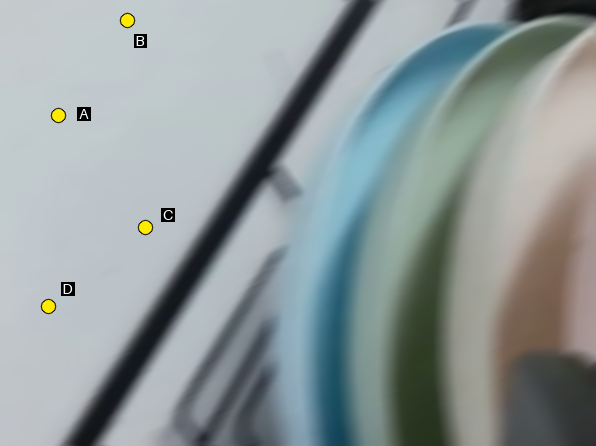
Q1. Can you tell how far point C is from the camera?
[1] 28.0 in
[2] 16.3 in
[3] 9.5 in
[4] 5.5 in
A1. 2

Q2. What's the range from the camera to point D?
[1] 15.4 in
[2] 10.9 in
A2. 1

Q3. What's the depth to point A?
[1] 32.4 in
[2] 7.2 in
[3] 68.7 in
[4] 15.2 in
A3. 4

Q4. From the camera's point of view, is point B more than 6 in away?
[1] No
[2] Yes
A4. 2

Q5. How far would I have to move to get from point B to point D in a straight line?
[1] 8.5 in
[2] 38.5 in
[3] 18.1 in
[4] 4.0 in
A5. 4

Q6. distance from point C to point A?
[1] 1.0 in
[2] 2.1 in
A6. 2

